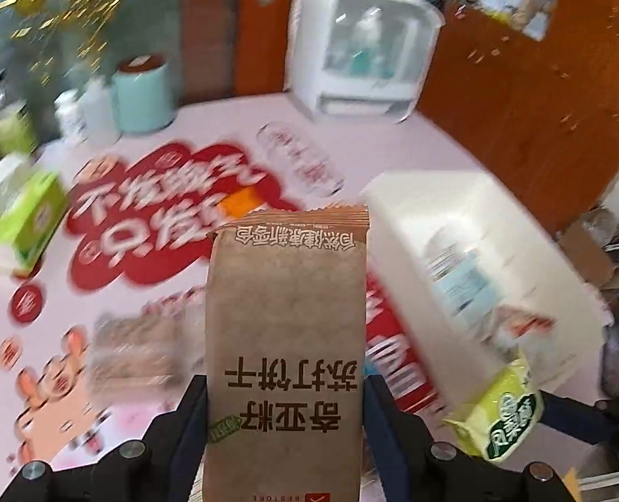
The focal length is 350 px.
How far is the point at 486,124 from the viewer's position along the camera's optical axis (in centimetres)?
185.5

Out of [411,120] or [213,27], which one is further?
[411,120]

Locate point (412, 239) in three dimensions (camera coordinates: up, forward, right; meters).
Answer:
(0.019, 0.488, 0.148)

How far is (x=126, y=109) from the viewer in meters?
0.527

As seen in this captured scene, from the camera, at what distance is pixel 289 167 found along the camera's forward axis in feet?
1.831

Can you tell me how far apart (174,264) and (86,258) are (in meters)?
0.121

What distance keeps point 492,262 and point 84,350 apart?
569mm

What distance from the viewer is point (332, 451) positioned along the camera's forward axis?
0.341 feet

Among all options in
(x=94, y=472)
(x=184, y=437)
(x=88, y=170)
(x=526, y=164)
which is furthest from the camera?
(x=526, y=164)

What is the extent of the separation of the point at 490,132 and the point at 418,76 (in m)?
1.521

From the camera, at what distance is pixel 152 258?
393 millimetres

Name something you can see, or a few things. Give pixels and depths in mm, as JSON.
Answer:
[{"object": "brown cracker packet", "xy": [285, 366], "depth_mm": 112}, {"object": "green tissue box", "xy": [20, 220], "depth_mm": 318}]

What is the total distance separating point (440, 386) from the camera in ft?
1.094

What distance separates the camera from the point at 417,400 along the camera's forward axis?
0.331 m

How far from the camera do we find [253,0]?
0.575 meters

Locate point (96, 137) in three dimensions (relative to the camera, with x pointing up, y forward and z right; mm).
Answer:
(220, 521, -377)

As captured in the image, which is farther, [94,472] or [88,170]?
[88,170]

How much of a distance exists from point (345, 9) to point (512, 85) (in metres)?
1.634
